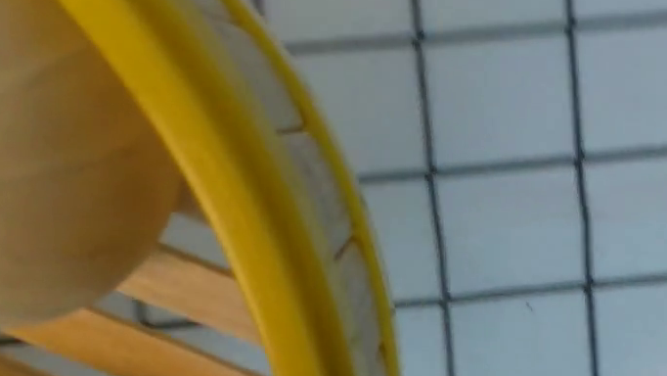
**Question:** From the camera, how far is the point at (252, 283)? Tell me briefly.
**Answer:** The point at (252, 283) sits 2.8 inches from the camera.

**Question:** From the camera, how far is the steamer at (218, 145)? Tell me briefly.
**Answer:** The steamer at (218, 145) sits 2.7 inches from the camera.

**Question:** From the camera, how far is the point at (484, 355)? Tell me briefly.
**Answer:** The point at (484, 355) sits 10.4 inches from the camera.

